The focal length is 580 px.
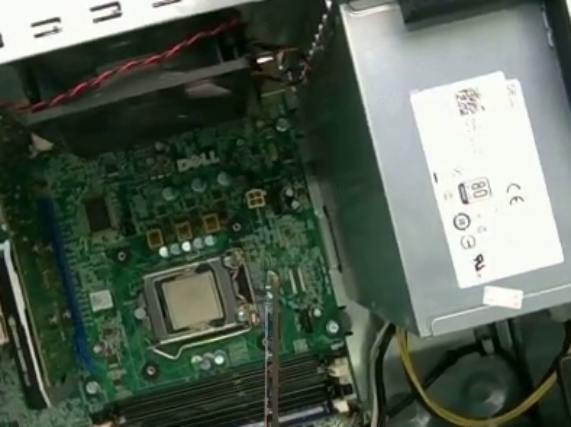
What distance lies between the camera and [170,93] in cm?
24.8

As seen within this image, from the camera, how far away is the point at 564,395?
23.3 cm

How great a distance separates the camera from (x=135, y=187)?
357 mm

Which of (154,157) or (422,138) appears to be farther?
(154,157)

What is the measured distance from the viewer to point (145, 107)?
0.252m

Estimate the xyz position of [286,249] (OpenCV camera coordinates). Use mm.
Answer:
(0, 23, 363)

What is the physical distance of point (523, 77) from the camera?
0.233 m

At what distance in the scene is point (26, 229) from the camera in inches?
11.85

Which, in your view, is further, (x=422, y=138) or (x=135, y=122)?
(x=135, y=122)

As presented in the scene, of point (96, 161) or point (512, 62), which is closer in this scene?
point (512, 62)

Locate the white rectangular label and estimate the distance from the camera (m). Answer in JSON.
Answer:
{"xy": [486, 184], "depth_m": 0.230}

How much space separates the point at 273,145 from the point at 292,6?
0.131m

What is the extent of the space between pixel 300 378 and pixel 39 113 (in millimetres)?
224

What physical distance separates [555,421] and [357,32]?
0.828 ft

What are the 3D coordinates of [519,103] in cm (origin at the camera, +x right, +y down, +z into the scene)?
(9.0, -4.2, 23.2)

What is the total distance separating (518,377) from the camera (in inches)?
14.99

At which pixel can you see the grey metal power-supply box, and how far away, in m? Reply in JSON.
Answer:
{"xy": [384, 113], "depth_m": 0.228}

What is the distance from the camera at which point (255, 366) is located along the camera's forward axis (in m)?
0.355

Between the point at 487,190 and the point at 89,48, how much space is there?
16.0cm
